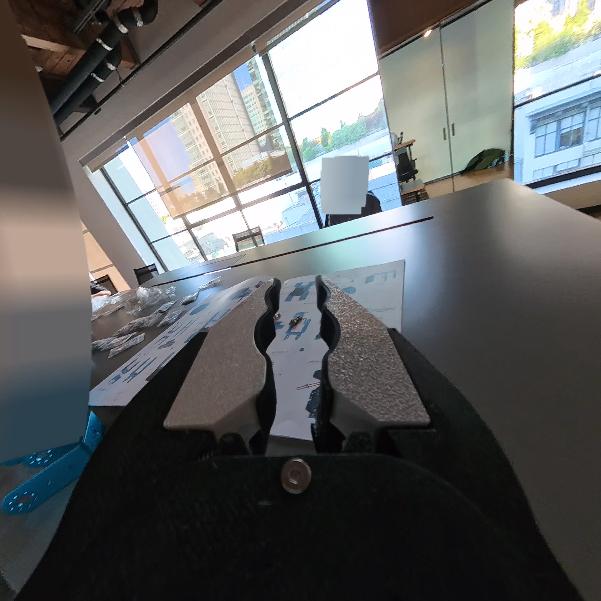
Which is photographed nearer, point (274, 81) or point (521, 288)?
point (521, 288)

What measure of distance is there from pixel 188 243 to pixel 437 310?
531.5cm

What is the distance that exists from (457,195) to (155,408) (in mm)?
692

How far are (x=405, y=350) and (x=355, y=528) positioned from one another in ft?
0.177

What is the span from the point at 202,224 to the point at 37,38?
254.8 centimetres

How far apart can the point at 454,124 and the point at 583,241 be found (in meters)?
2.746

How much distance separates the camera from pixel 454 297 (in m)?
0.255

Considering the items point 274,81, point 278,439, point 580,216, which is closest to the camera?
point 278,439

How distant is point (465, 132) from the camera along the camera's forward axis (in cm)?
227.2

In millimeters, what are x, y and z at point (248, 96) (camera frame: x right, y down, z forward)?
(-668, -2630, 3252)

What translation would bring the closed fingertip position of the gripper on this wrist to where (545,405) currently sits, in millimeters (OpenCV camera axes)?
(141, 73, -10)

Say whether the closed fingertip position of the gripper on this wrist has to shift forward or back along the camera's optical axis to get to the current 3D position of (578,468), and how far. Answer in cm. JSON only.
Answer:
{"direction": "back", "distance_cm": 3.7}

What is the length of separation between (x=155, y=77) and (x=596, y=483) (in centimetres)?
465.5

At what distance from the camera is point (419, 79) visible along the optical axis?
219.1cm

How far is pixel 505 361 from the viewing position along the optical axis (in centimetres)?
17.5

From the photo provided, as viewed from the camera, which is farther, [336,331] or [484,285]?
[484,285]

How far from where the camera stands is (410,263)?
35.5 cm

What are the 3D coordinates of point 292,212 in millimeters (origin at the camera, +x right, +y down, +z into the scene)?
(-123, -1361, 3894)

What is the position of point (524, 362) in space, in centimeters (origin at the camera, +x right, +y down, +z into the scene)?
(15.0, 4.2, 17.0)

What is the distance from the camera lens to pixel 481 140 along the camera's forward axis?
226.0 cm

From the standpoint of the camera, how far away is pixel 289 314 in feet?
1.147

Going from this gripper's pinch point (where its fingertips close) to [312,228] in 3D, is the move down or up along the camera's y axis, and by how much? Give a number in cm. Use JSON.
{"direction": "up", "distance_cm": 111.3}

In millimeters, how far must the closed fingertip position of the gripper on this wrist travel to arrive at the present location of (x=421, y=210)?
530

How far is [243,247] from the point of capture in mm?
3181

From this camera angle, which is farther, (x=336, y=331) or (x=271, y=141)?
(x=271, y=141)

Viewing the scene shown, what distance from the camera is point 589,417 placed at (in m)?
0.131

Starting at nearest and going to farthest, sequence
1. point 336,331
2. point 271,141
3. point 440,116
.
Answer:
1. point 336,331
2. point 440,116
3. point 271,141
